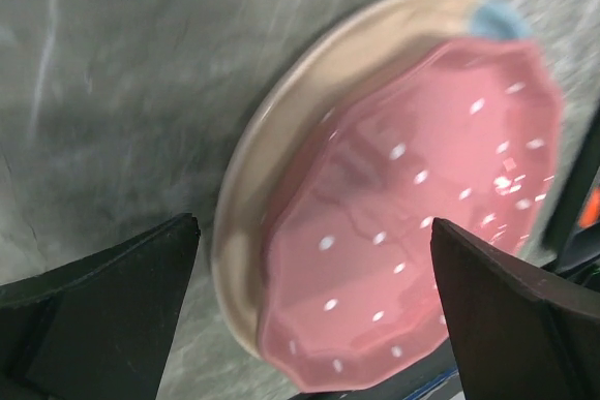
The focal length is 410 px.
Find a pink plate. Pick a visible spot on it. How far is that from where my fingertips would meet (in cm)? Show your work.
Where the fingertips would meet: at (313, 225), depth: about 14.9 cm
Pink plate: at (453, 143), depth: about 20.1 cm
Forward = object depth - fingertip depth = 20.1 - 14.9 = 5.2 cm
Right of the fingertips: about 6.8 cm
Down from the fingertips: about -3.5 cm
Straight-line distance = sqrt(forward^2 + right^2 + down^2) = sqrt(5.2^2 + 6.8^2 + (-3.5)^2) = 9.2 cm
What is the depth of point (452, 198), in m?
0.22
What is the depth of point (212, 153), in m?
0.15
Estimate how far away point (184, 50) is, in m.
0.13
